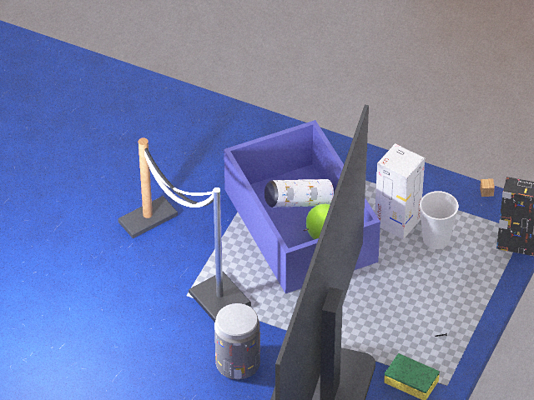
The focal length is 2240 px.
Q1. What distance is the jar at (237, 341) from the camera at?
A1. 4.12 meters.

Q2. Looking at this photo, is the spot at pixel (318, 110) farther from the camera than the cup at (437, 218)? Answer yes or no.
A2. Yes.

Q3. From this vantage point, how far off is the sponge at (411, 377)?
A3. 4.17 meters.

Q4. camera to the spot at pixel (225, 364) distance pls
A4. 4.18 meters.

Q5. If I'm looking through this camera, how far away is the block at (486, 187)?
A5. 4.50 meters.

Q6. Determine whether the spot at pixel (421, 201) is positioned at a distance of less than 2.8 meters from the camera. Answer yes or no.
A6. No.

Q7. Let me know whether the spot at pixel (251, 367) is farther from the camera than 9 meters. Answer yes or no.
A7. No.

